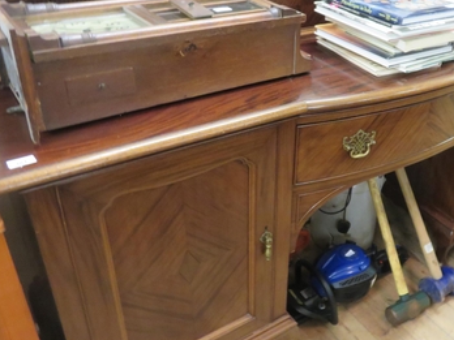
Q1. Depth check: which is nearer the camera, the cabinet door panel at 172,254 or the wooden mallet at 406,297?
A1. the cabinet door panel

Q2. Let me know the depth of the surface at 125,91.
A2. 5 ft

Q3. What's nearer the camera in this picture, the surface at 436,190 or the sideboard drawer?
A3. the sideboard drawer

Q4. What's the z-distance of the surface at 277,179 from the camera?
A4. 5 ft

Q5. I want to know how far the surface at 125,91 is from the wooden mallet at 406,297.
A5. 4 ft

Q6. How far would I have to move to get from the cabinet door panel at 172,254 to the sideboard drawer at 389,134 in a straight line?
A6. 2 ft

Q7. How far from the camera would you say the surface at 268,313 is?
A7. 6 ft

